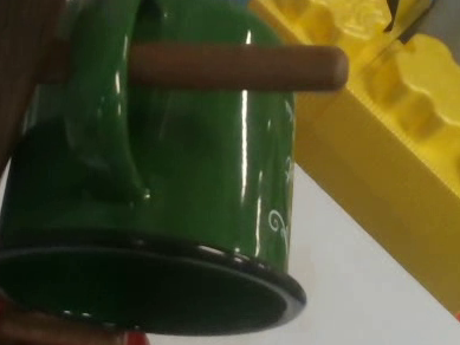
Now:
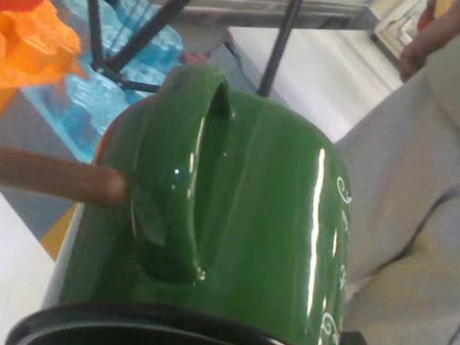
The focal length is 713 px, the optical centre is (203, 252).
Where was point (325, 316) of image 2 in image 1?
moved
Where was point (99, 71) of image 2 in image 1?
out of view
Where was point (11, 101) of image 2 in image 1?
out of view
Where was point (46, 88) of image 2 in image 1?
out of view
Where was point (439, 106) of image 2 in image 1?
out of view
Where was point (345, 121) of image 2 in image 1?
out of view
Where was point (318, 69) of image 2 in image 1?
out of view
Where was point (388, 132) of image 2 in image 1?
out of view
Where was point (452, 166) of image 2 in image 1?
out of view
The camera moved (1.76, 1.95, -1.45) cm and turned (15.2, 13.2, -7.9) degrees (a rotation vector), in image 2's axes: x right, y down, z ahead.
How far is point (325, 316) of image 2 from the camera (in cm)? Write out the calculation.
In image 1: it moved, so can't triangulate
Estimated depth ≈ 15.1 cm
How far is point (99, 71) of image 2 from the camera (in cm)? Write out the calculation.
In image 1: out of view, so can't triangulate
Estimated depth ≈ 101.7 cm
